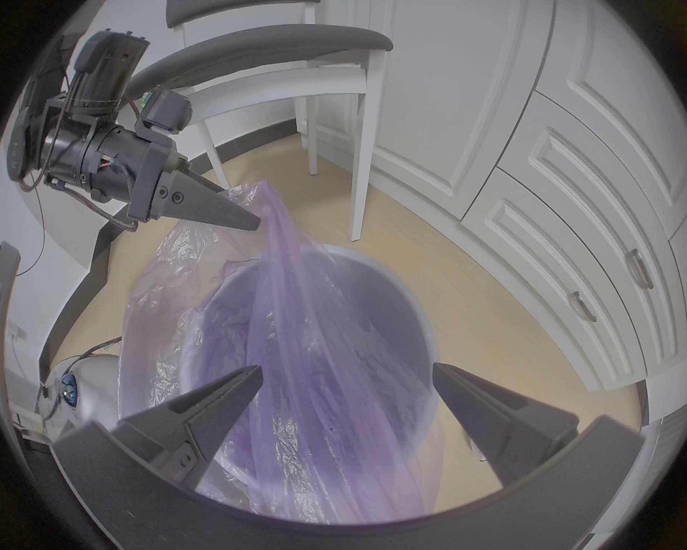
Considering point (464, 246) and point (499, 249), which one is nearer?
point (499, 249)

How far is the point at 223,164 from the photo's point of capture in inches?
29.19

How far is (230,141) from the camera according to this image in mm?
698

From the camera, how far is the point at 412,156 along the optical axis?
17.31 inches

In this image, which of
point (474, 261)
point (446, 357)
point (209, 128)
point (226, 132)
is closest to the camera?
point (446, 357)

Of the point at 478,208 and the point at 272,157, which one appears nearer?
the point at 478,208

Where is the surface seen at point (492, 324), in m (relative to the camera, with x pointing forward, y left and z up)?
(0.395, -0.388, -0.126)

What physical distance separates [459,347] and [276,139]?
1.22m

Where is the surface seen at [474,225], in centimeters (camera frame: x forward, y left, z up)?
(41.7, -34.5, 13.3)

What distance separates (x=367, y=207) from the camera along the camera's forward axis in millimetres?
583

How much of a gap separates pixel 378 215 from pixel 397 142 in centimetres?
22.4

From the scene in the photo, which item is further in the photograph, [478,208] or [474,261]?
[474,261]

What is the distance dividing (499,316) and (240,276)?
0.59m

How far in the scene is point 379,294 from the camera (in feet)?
0.62

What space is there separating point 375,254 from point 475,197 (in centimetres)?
29.8

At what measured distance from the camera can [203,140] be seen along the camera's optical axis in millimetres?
381

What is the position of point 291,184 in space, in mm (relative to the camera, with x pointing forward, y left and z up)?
(638, 193, 339)

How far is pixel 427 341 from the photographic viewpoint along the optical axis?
0.15 meters

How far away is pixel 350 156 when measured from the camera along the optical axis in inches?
24.39

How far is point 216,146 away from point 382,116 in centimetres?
78.4

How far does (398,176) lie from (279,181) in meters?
0.44

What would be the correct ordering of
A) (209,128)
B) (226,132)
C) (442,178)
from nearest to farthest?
(442,178) → (209,128) → (226,132)

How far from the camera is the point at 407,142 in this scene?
42.1cm
